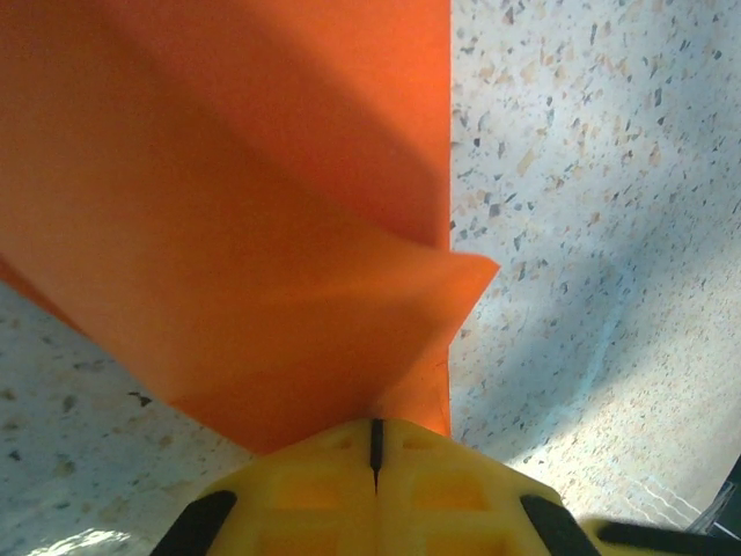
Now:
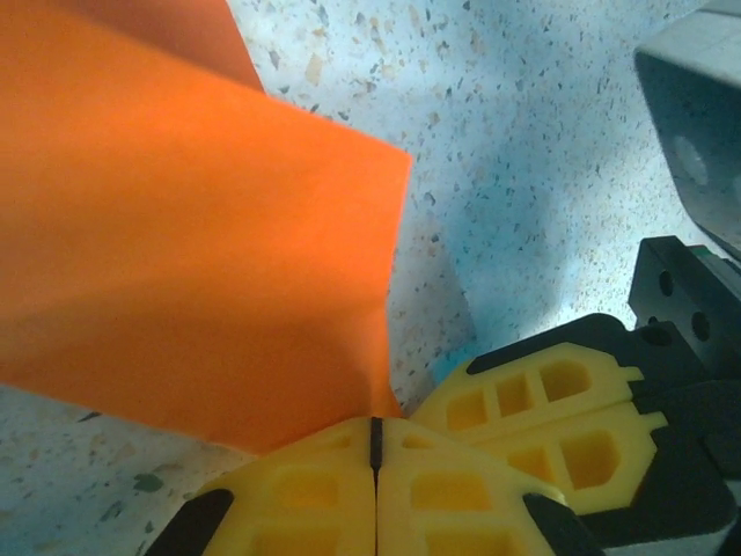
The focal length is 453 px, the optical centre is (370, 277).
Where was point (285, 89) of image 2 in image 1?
[498, 177]
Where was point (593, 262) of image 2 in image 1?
[665, 365]
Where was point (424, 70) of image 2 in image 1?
[605, 174]
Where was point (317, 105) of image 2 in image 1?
[515, 194]
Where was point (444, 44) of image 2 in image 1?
[629, 153]
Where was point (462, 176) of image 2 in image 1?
[596, 272]
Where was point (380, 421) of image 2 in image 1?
on the gripper
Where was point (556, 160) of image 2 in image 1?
[673, 269]
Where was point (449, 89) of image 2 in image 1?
[617, 194]
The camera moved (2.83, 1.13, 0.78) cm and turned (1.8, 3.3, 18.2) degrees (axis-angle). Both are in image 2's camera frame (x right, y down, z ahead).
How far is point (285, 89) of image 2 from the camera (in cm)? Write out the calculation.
Same point in image 1: (498, 177)
Lens distortion: small
Without the rotation = (498, 177) rotated by (-1.8, -3.3, -18.2) degrees = (435, 163)
Disparity in x = 435 − 285 = 150 px
Pixels from centre = 435 − 370 = 65 px
Depth = (focal length × move right − pixels from centre × move ahead) ÷ disparity = (453 × 2.83 − 65 × 0.78) ÷ 150 = (1281.99 − 50.7) ÷ 150 = 1231.29 ÷ 150 = 8.2 cm
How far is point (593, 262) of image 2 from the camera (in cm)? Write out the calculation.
Same point in image 1: (665, 365)
Lens distortion: small
Without the rotation = (665, 365) rotated by (-1.8, -3.3, -18.2) degrees = (645, 287)
Disparity in x = 645 − 593 = 52 px
Pixels from centre = 645 − 370 = 275 px
Depth = (focal length × move right − pixels from centre × move ahead) ÷ disparity = (453 × 2.83 − 275 × 0.78) ÷ 52 = (1281.99 − 214.5) ÷ 52 = 1067.49 ÷ 52 = 20.5 cm
